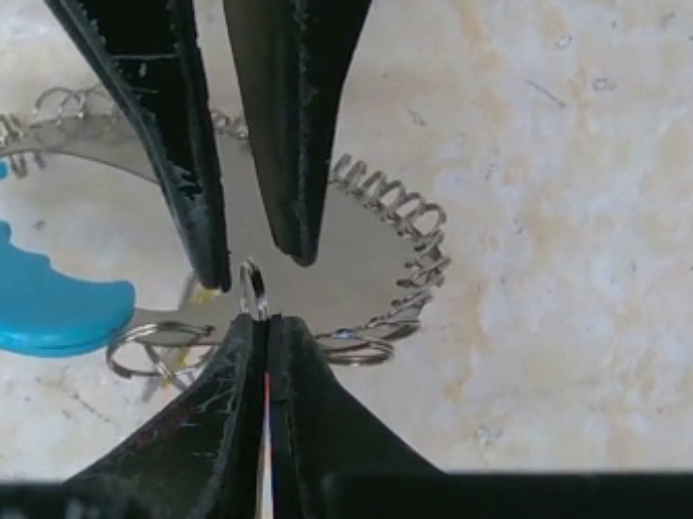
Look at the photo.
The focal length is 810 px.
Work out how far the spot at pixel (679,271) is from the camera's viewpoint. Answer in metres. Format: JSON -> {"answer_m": 0.361}
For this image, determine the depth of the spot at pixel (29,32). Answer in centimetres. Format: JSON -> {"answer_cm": 27.9}
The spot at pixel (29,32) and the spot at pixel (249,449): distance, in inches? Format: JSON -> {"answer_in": 9.5}
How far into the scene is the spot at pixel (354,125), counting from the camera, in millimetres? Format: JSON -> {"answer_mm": 314}
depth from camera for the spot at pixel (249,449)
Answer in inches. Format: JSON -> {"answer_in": 3.4}
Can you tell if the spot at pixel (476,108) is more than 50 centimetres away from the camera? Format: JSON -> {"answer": false}
